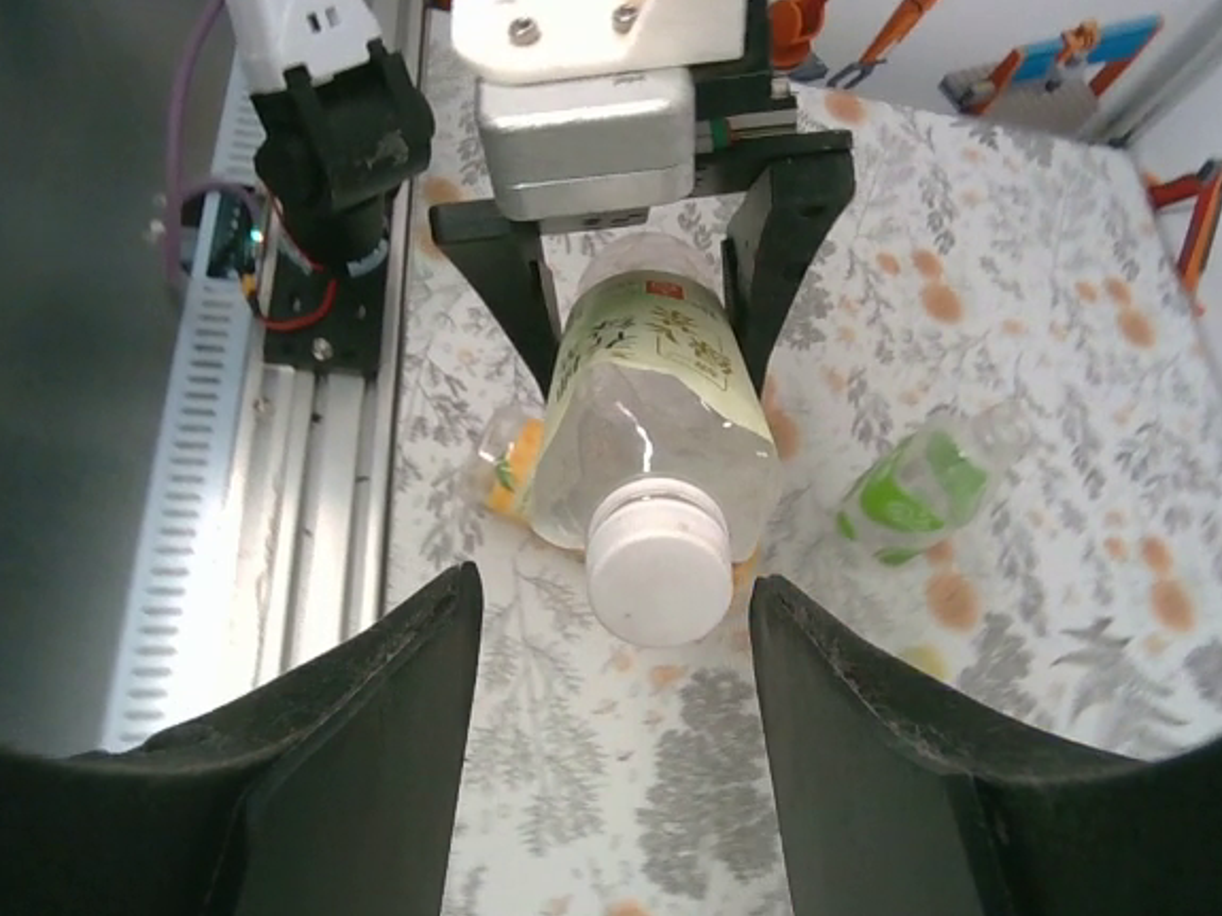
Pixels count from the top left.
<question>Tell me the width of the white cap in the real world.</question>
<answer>3 cm.</answer>
